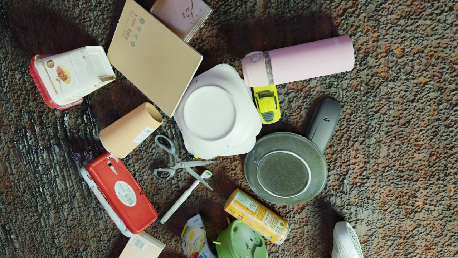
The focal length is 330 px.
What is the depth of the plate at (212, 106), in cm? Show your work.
Edge pixels: (209, 69), (242, 154)
Actual span parallel to the image plane ≈ 18.0 cm
Apparent span = sqrt((242 - 209)^2 + (154 - 69)^2) = 91 px
Distance from the camera = focal length * actual span / apparent span = 330 * 18.0 / 91 = 65.3 cm
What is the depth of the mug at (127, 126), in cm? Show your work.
Edge pixels: (105, 149), (160, 113)
Actual span parallel to the image plane ≈ 14.4 cm
Apparent span = sqrt((160 - 105)^2 + (149 - 113)^2) = 66 px
Distance from the camera = focal length * actual span / apparent span = 330 * 14.4 / 66 = 72.0 cm
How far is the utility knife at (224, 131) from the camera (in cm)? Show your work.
Edge pixels: (178, 126), (262, 125)
Actual span parallel to the image plane ≈ 18.0 cm
Apparent span = sqrt((262 - 178)^2 + (126 - 125)^2) = 84 px
Distance from the camera = focal length * actual span / apparent span = 330 * 18.0 / 84 = 70.7 cm
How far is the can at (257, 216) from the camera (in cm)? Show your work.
Edge pixels: (228, 197), (287, 236)
Actual span parallel to the image plane ≈ 15.6 cm
Apparent span = sqrt((287 - 228)^2 + (236 - 197)^2) = 71 px
Distance from the camera = focal length * actual span / apparent span = 330 * 15.6 / 71 = 72.5 cm
